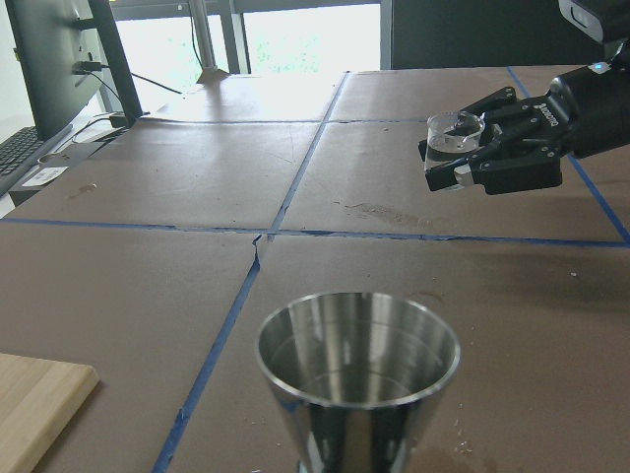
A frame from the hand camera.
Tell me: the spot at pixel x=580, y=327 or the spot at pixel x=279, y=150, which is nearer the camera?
The spot at pixel x=580, y=327.
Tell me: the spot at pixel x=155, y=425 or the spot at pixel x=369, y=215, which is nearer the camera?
The spot at pixel x=155, y=425.
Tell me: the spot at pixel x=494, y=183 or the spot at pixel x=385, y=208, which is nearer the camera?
The spot at pixel x=494, y=183.
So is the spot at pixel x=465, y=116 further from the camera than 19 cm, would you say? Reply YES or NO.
YES.
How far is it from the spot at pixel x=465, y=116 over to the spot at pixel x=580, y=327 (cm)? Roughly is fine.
21 cm.
